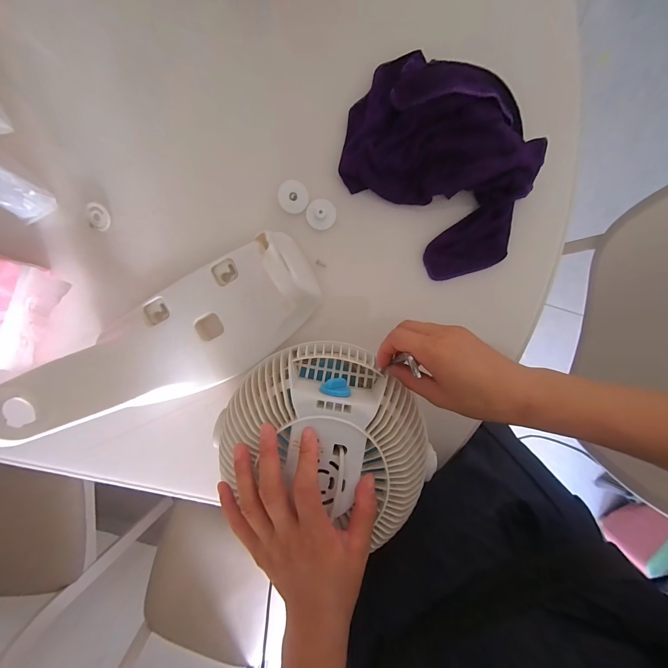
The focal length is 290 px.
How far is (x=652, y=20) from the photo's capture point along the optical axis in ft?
3.20

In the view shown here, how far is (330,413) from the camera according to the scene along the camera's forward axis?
24.4 cm

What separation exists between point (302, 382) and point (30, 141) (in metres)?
0.45

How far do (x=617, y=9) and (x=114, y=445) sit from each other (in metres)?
1.94

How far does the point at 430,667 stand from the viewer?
8.65 inches

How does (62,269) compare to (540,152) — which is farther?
(62,269)

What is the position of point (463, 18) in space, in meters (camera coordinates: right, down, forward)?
(0.179, -0.436, 0.394)

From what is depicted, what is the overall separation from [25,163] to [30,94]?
0.278 feet

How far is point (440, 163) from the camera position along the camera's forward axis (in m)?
0.32

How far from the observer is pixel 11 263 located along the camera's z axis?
12.31 inches

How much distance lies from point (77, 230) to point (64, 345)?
149 millimetres

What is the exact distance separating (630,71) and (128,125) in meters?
1.61

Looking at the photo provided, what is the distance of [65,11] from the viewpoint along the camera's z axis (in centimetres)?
34.3

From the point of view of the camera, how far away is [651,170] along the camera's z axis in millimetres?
1083

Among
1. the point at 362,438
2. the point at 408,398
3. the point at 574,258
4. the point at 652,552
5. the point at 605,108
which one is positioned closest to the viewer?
the point at 362,438

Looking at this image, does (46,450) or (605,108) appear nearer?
(46,450)

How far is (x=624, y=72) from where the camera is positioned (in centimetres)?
101.8

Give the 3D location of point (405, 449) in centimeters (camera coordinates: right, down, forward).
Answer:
(6.4, 10.4, 25.6)

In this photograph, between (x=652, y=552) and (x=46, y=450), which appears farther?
(x=652, y=552)

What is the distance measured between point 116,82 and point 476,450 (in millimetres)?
668

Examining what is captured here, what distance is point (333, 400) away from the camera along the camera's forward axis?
0.25 metres

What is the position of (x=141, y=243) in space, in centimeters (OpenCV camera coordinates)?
(-24.6, -11.6, 36.6)

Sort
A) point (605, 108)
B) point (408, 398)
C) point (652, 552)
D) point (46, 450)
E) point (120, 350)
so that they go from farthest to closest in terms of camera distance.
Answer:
point (605, 108) → point (652, 552) → point (46, 450) → point (120, 350) → point (408, 398)
